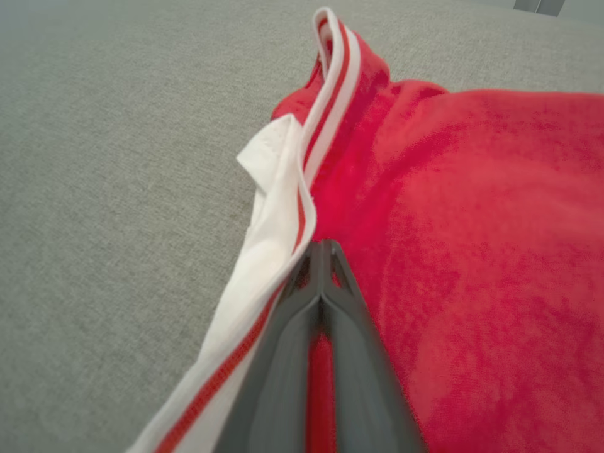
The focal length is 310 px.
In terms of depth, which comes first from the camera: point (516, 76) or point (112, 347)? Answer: Point (112, 347) sits closer.
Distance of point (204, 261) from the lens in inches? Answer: That's 5.2 in.
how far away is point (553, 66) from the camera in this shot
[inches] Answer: I'd say 6.7 in.
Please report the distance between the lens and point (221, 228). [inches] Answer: Approximately 5.5 in.
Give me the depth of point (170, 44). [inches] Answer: 8.7 in or so.
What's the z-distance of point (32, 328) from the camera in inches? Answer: 5.1 in from the camera.
